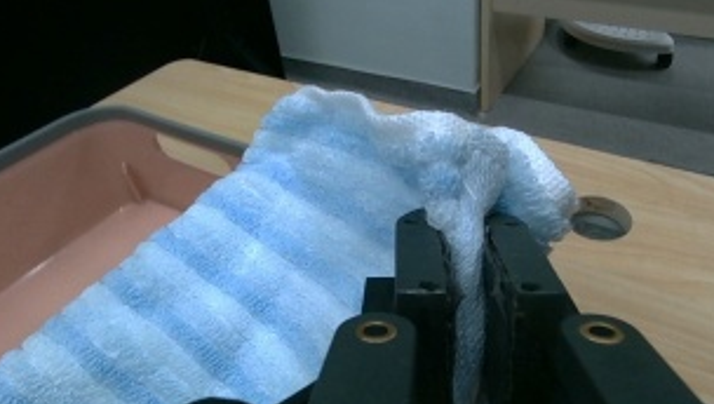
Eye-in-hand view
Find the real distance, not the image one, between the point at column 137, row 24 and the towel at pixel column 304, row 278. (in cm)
169.8

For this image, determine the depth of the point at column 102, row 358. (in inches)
4.6

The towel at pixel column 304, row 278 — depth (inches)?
5.2

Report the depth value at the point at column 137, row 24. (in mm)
1610

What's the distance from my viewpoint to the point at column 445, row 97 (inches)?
61.6

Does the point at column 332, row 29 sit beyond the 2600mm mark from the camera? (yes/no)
No.

